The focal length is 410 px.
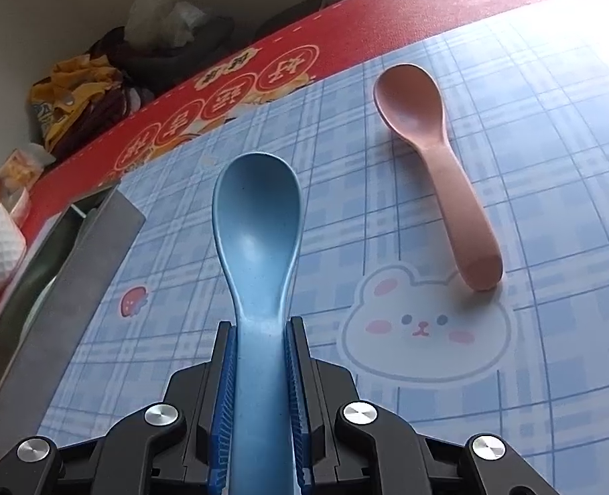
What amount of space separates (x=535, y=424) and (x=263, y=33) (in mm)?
1120

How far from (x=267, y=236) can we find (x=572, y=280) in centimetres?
11.3

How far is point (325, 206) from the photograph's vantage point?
0.215 m

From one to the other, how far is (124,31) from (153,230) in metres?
1.011

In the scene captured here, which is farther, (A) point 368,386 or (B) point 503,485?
(A) point 368,386

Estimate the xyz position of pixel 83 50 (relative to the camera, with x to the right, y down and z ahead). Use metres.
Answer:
(-0.698, -0.639, 1.087)

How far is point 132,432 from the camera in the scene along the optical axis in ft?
0.233

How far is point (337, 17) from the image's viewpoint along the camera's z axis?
40.2 centimetres

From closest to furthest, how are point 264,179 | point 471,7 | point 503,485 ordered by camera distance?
point 503,485 < point 264,179 < point 471,7

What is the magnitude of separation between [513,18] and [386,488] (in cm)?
30.1

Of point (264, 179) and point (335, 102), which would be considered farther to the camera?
point (335, 102)

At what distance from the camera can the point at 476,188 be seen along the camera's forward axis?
0.558 ft

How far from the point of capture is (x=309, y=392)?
91 mm

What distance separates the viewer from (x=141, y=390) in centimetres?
19.6

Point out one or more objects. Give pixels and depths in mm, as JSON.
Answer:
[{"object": "pink spoon", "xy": [440, 168], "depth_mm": 161}, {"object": "blue spoon", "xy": [256, 222], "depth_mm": 156}]

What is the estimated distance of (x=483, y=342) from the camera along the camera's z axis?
128 millimetres

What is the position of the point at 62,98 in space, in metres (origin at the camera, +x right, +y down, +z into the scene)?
(-0.623, -0.393, 0.898)

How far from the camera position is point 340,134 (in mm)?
251
